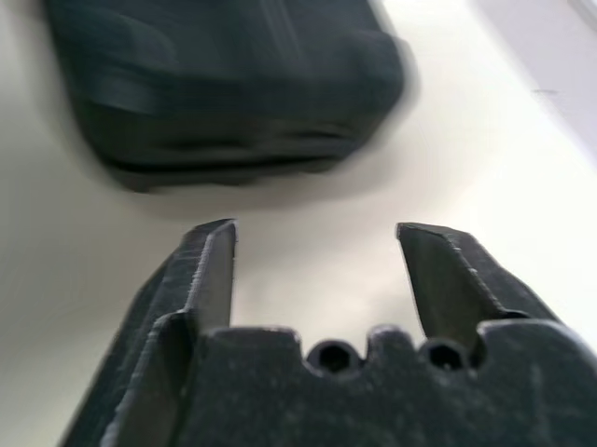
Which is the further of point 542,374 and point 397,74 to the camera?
point 397,74

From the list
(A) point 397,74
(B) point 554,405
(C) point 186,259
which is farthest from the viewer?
(A) point 397,74

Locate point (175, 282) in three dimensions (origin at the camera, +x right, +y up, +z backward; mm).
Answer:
(-21, -11, -66)

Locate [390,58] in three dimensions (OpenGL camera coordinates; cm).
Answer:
(4.0, 6.8, -15.2)

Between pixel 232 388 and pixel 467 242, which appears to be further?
pixel 467 242

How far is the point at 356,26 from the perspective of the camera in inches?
5.92

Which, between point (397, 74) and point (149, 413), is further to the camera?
point (397, 74)

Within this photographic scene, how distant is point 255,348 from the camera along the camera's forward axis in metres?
0.057

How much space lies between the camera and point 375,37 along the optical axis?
152 millimetres

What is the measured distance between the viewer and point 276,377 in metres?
0.054

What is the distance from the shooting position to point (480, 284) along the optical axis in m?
0.065

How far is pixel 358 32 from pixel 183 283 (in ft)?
0.429

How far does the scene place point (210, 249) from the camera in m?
0.075

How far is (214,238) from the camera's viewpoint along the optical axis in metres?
0.079

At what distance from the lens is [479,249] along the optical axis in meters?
0.074

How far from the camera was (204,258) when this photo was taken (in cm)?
7.1

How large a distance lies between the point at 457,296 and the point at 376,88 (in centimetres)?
10.5

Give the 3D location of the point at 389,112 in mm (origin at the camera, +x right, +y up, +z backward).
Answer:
(42, 49, -161)

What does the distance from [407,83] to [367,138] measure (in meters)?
0.029

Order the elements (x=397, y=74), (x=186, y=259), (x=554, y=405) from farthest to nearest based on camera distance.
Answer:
(x=397, y=74)
(x=186, y=259)
(x=554, y=405)

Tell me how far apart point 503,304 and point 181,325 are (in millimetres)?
54
